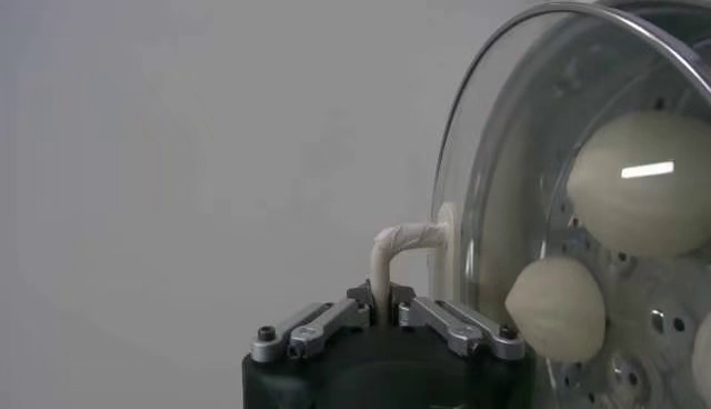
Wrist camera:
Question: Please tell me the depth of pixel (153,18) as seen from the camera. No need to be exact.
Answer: Estimated at 54 centimetres.

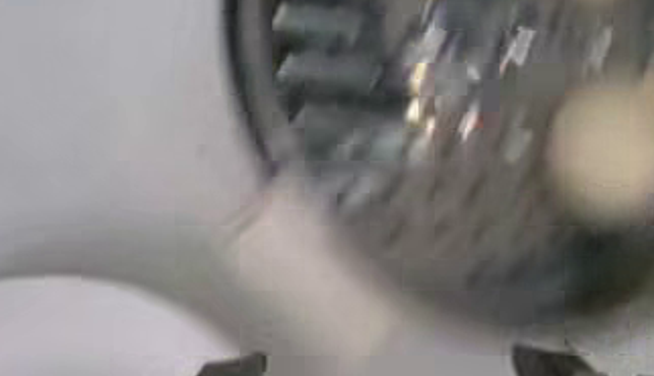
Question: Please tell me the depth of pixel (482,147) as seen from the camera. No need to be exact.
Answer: Estimated at 36 centimetres.

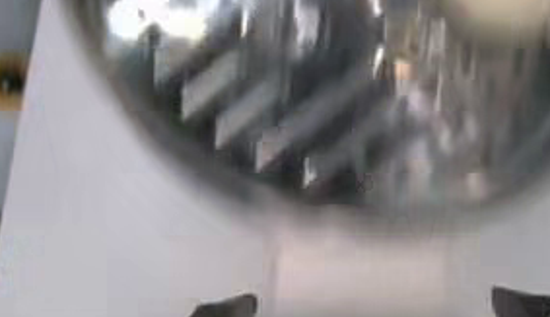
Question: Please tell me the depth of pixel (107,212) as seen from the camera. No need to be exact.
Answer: Estimated at 49 centimetres.

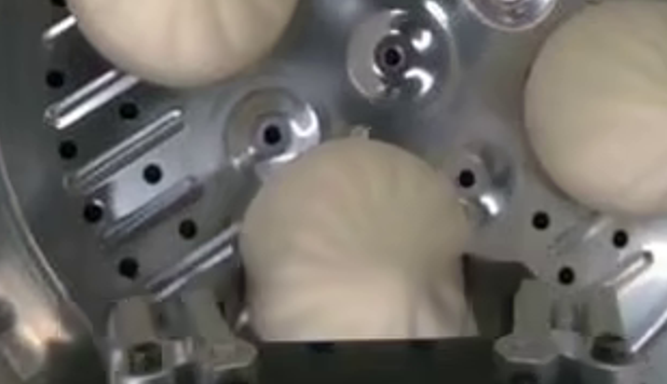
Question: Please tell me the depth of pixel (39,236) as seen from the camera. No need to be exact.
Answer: Estimated at 24 centimetres.

